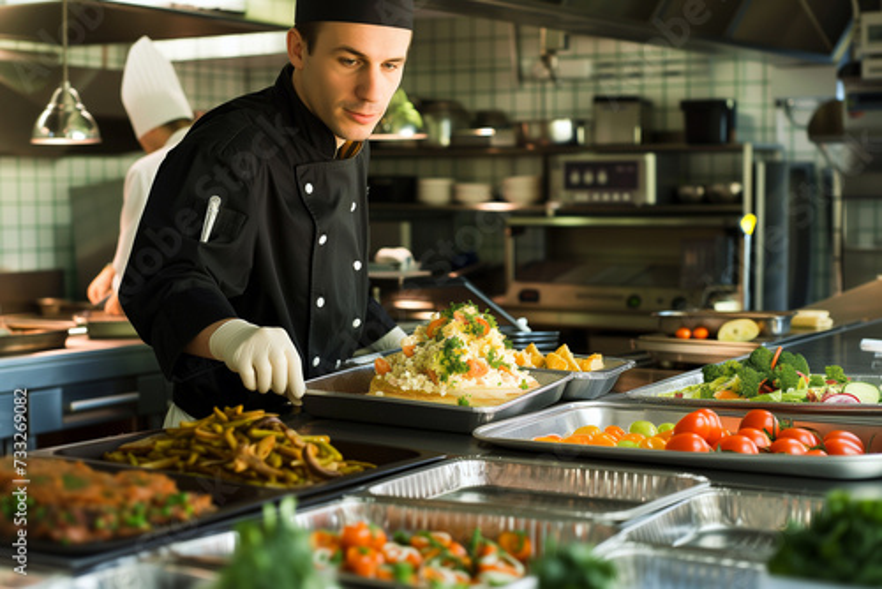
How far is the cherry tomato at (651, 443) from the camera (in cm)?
195.3
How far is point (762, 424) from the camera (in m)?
2.031
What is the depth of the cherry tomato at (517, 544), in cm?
137.9
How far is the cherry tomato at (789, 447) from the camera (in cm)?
183.0
